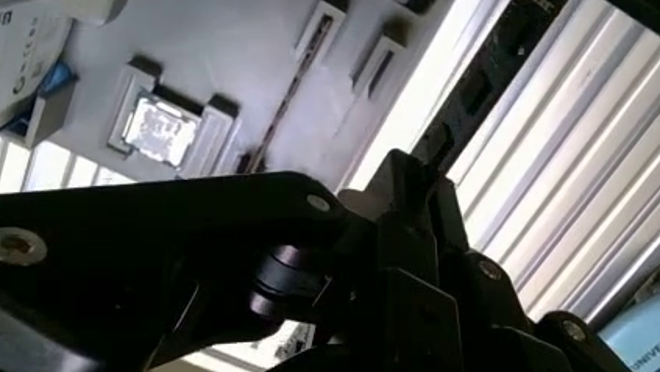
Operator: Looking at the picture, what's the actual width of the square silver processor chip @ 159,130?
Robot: Approximately 3.6 cm.
